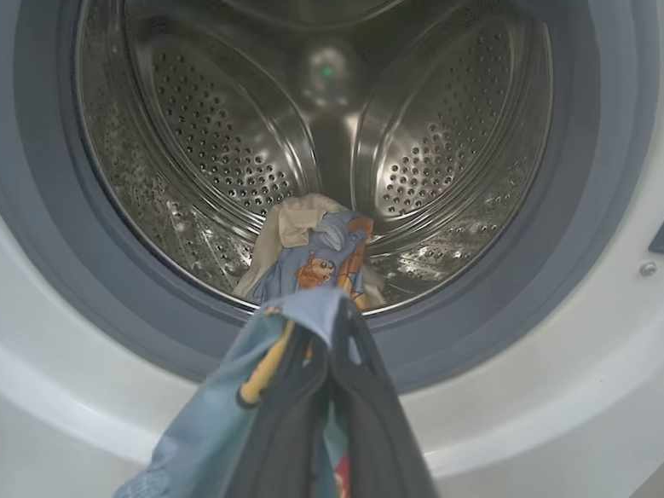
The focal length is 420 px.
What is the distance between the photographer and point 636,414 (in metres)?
0.265

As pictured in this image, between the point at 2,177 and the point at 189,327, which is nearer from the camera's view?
the point at 2,177

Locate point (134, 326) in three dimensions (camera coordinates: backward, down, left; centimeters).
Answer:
(-25.9, 4.8, 12.2)

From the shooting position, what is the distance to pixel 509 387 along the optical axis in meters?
0.279

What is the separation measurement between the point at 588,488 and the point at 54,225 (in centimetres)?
40.9

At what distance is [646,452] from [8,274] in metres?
0.435

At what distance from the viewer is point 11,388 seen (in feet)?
0.875

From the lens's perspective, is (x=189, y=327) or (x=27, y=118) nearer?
(x=27, y=118)

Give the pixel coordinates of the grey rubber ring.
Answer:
[590, 194]

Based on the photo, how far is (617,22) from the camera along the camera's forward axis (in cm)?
16.2

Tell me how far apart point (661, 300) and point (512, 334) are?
88 millimetres

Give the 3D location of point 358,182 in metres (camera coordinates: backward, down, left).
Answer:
(-0.551, -0.087, -0.035)

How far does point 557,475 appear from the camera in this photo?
0.302 m

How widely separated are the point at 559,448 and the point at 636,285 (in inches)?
5.11

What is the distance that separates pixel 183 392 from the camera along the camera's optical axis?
11.41 inches

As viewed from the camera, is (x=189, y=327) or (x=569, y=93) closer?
(x=569, y=93)

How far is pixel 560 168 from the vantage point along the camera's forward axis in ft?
0.716

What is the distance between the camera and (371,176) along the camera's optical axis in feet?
1.795
